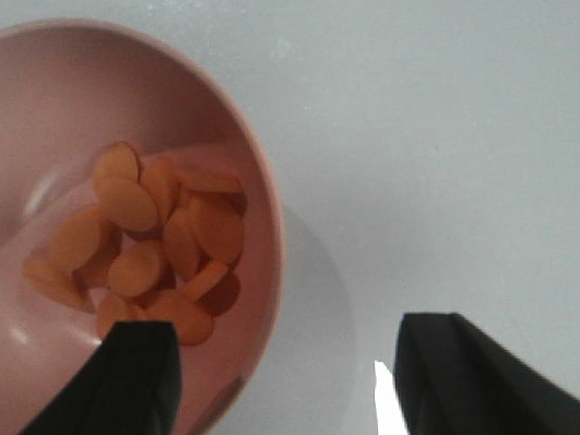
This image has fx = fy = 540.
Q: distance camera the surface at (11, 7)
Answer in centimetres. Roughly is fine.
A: 22 centimetres
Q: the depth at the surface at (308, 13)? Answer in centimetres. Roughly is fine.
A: 21 centimetres
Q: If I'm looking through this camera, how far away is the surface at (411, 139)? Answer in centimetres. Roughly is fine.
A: 21 centimetres
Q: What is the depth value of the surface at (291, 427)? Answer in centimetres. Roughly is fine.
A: 21 centimetres
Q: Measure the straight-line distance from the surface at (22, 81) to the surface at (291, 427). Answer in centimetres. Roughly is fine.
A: 16 centimetres
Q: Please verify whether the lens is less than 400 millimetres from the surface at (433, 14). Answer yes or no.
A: yes
